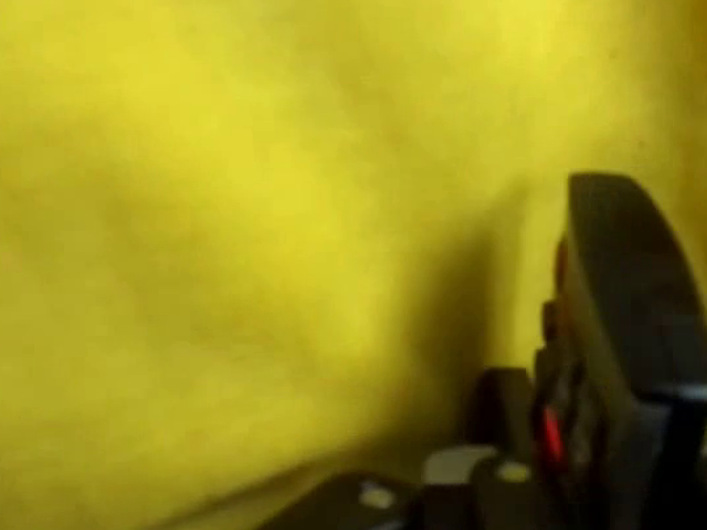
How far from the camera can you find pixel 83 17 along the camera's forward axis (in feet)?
0.36

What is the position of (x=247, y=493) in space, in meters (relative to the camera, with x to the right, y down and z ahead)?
(-0.015, 0.034, 0.139)

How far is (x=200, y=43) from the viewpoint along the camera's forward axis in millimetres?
118

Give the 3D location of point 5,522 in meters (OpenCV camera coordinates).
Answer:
(-0.045, 0.033, 0.124)

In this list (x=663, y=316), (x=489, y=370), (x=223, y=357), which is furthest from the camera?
(x=489, y=370)

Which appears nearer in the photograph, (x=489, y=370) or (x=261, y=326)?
(x=261, y=326)

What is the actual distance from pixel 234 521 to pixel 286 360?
0.084 feet

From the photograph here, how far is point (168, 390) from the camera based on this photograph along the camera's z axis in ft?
0.42

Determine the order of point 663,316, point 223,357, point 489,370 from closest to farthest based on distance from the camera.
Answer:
point 663,316
point 223,357
point 489,370

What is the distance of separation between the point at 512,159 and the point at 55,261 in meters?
0.07

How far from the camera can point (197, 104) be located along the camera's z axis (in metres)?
0.12

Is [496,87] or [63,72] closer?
[63,72]

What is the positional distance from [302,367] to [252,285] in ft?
0.05

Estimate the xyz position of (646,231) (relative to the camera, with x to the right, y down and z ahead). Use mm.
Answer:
(37, -4, 120)

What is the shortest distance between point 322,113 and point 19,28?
0.04 m

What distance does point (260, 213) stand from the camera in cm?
12.8

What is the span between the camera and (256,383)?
135 mm

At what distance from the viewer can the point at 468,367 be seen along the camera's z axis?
15.5 centimetres

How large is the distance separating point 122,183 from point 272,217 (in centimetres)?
2.1

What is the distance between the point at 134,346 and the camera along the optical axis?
0.12 meters

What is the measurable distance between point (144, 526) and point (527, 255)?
2.83 inches

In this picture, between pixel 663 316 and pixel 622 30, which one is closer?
pixel 663 316

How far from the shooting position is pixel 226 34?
0.12m
